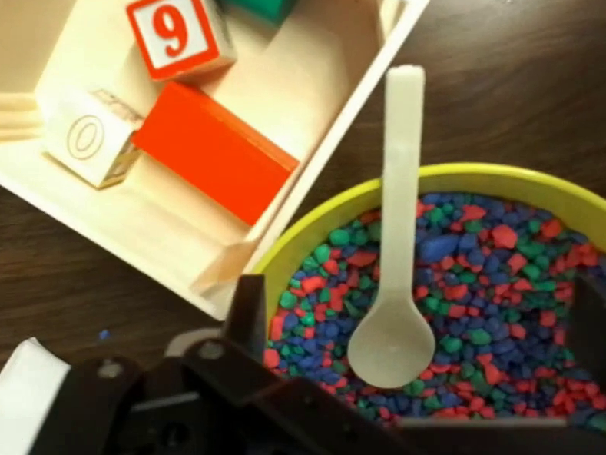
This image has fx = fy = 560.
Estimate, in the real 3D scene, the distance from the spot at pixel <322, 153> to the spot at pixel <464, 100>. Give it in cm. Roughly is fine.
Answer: 8 centimetres
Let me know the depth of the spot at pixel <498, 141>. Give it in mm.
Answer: 242 millimetres
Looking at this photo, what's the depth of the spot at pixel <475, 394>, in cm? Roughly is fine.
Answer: 24 centimetres
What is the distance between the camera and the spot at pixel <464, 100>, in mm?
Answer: 240 millimetres
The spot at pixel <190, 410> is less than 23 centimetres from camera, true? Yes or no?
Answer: yes
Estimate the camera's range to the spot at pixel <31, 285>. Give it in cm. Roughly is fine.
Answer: 28 centimetres
